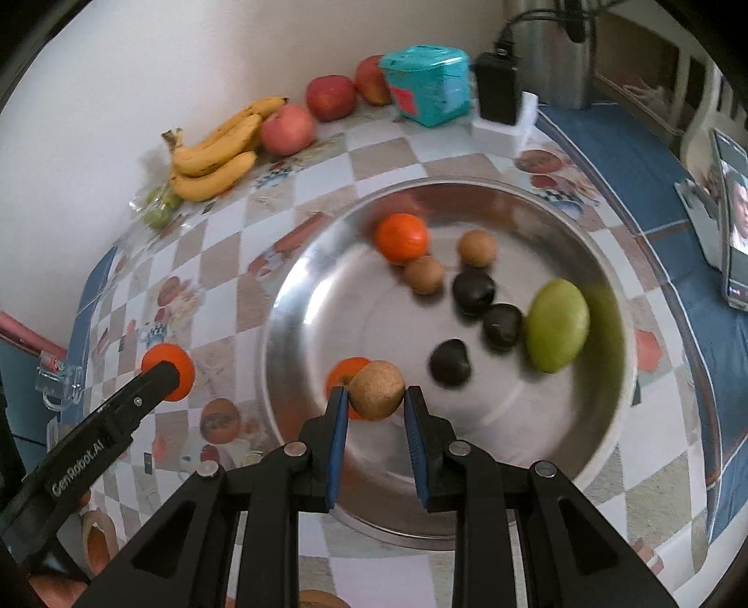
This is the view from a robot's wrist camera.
Would a gripper moving from the small round brown fruit at pixel (377, 387) to the white block at pixel (494, 138) need to go leftward in the frame?

No

To avoid crossing, the arm entering from the image's left edge should take which object, the white block at pixel (494, 138) or the small round brown fruit at pixel (377, 387)?

The small round brown fruit

